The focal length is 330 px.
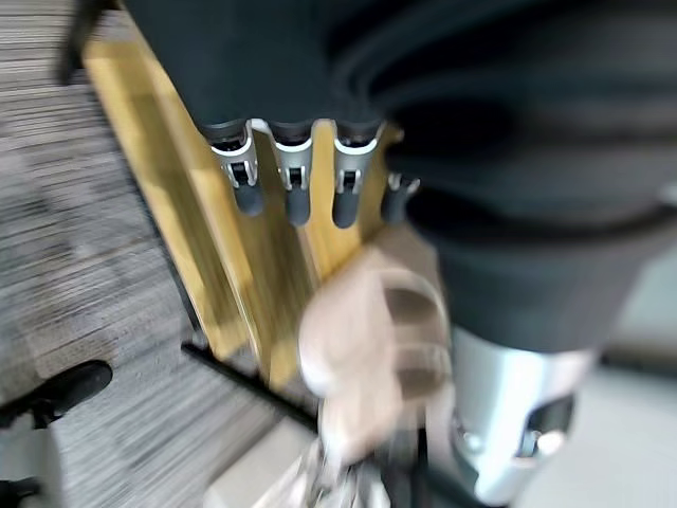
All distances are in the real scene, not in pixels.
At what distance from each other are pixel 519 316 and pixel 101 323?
68.2 centimetres

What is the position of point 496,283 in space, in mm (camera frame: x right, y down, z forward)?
(47, 3, 102)

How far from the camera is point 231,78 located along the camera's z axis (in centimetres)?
7.3

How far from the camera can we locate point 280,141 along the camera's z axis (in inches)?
5.48

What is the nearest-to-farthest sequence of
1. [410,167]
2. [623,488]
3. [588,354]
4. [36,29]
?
[410,167] < [588,354] < [623,488] < [36,29]

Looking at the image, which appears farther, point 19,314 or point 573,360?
point 19,314

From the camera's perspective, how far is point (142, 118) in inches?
19.70

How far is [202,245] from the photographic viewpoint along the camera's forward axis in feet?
1.933

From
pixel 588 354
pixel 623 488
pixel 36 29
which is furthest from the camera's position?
pixel 36 29

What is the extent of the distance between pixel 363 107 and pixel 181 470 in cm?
86.4

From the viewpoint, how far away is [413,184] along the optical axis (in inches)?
6.71

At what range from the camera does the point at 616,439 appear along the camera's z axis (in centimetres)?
34.3

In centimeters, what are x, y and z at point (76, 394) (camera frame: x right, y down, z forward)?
(-43.6, 19.4, 53.1)

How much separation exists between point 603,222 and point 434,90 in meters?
0.054

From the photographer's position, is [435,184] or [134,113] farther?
[134,113]

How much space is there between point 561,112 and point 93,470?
82.6 centimetres

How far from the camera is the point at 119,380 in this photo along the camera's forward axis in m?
0.610

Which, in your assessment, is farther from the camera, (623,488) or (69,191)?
(69,191)

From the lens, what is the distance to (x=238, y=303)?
0.470 meters

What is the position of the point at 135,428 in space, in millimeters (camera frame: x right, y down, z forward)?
(-408, 299, 639)

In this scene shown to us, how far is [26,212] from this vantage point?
491 millimetres

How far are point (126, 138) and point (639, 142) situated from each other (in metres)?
0.616

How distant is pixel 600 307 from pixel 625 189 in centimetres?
4.5
